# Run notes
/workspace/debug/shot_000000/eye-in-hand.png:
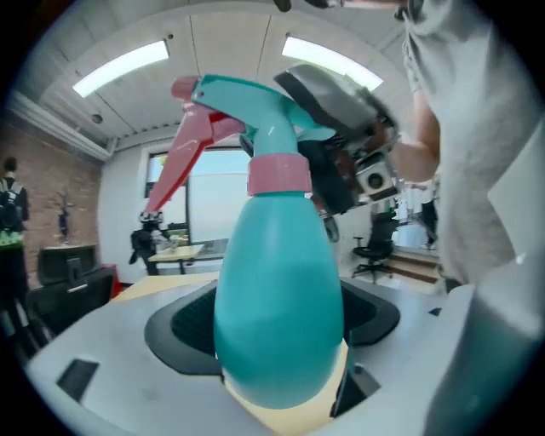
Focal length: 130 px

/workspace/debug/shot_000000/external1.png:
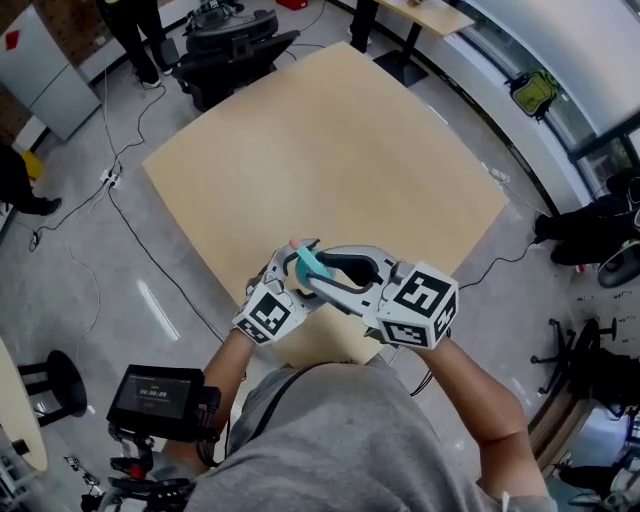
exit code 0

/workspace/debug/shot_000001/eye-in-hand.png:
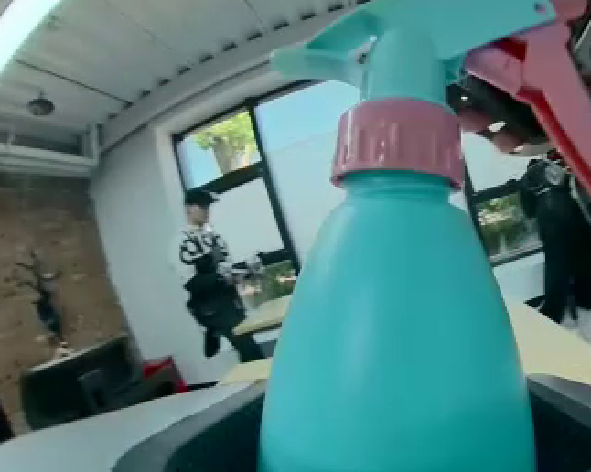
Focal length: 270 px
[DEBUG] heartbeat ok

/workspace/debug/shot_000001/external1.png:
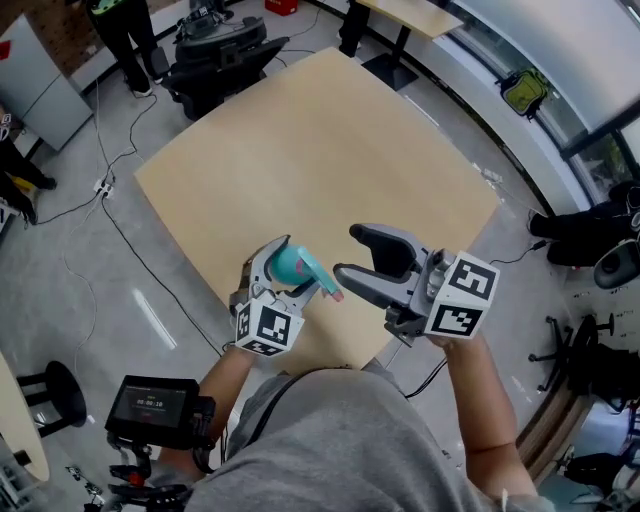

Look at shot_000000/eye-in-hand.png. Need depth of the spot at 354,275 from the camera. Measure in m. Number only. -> 1.85
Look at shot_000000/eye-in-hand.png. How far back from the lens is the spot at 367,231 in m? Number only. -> 2.40
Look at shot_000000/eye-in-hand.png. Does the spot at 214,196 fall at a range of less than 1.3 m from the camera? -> No.
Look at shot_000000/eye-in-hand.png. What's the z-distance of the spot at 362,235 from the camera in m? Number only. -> 2.35
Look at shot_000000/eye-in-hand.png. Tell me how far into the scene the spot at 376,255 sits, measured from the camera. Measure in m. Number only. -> 1.56
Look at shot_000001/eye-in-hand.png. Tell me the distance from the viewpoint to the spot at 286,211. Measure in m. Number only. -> 2.70
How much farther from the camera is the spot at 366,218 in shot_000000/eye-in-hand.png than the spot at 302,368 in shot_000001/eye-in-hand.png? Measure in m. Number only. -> 2.32
